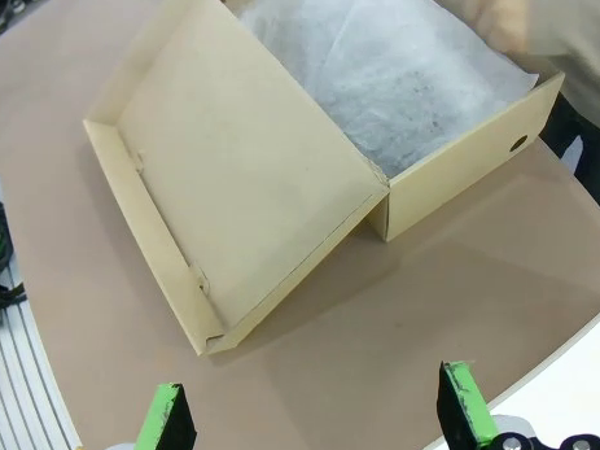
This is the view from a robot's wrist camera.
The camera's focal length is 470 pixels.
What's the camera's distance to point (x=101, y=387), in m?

Approximately 0.434 m

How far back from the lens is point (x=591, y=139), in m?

Approximately 0.646 m

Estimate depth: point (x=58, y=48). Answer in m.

Approximately 0.671 m

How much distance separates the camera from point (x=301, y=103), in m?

Approximately 0.392 m

